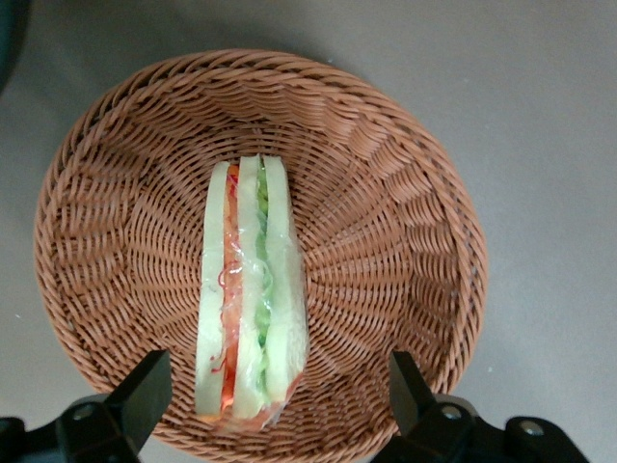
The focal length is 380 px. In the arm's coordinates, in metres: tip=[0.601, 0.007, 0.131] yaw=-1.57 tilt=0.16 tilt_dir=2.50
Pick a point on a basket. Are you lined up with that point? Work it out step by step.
Basket: at (390, 236)
Spot straight below the gripper: (295, 310)
Offset right in the image ≈ 0.059 m
Offset up in the image ≈ 0.020 m
Image right, in the arm's axes = (cos(yaw), sin(yaw)) = (cos(-1.57), sin(-1.57)) = (0.001, -1.000)
Image up, in the arm's axes = (-sin(yaw), cos(yaw)) = (1.000, 0.001)
Move = offset right × image right + offset up × image up = 0.059 × (0.001, -1.000) + 0.020 × (1.000, 0.001) = (0.020, -0.059) m
Goal = tip + move = (0.601, 0.007) + (0.020, -0.059) = (0.621, -0.052) m
Distance to move = √(0.020² + (-0.059)²) = 0.062 m
Lined up (within 0.02 m)? 0.062 ≥ 0.02, so no
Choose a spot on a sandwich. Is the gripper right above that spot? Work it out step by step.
Sandwich: at (252, 328)
Spot straight below the gripper: (295, 310)
Offset right in the image ≈ -0.020 m
Offset up in the image ≈ -0.003 m
Image right, in the arm's axes = (cos(yaw), sin(yaw)) = (cos(-1.57), sin(-1.57)) = (0.001, -1.000)
Image up, in the arm's axes = (-sin(yaw), cos(yaw)) = (1.000, 0.001)
Move = offset right × image right + offset up × image up = -0.020 × (0.001, -1.000) + (-0.003) × (1.000, 0.001) = (-0.003, 0.020) m
Goal = tip + move = (0.601, 0.007) + (-0.003, 0.020) = (0.598, 0.027) m
Distance to move = √((-0.003)² + 0.020²) = 0.02022 m
Lined up (within 0.02 m)? 0.02022 ≥ 0.02, so no
